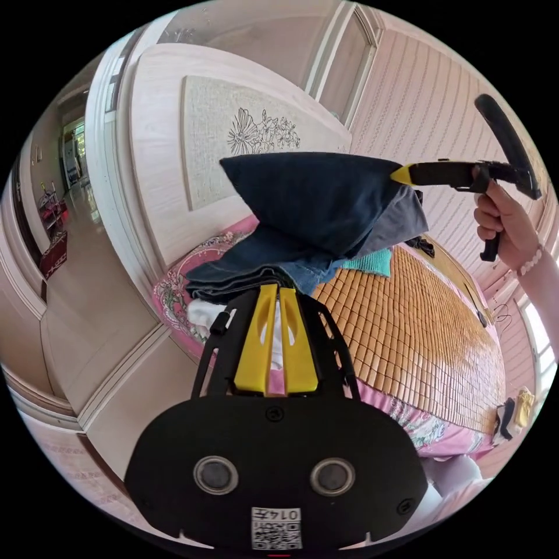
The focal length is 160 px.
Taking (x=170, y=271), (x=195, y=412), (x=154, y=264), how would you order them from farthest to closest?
(x=154, y=264)
(x=170, y=271)
(x=195, y=412)

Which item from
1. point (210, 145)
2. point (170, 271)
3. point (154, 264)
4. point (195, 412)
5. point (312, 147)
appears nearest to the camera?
point (195, 412)

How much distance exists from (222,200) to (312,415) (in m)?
0.599

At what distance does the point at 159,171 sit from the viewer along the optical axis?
0.887 feet

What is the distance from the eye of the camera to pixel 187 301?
15.67 inches

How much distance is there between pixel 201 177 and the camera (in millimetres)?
374

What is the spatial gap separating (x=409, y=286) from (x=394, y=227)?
337 millimetres

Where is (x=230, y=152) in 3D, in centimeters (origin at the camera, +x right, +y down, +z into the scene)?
(-15.7, -41.6, 40.1)

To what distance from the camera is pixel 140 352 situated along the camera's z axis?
0.715 m

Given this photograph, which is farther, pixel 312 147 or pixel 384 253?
pixel 312 147

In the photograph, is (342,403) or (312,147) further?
(312,147)

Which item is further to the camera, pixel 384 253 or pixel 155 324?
pixel 155 324

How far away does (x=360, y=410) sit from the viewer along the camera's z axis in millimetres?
44

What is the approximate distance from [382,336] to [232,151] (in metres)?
0.747

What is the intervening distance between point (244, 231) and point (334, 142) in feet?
3.987

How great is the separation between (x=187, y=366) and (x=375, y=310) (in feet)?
3.144

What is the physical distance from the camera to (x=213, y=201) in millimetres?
466

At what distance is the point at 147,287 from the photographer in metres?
0.599

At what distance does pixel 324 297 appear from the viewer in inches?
19.05

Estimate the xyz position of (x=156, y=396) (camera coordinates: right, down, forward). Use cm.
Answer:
(-67.0, 60.1, 60.6)

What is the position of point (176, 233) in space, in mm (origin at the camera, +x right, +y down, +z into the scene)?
(-309, -154, 412)

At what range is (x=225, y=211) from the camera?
537 millimetres

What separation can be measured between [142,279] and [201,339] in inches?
18.17
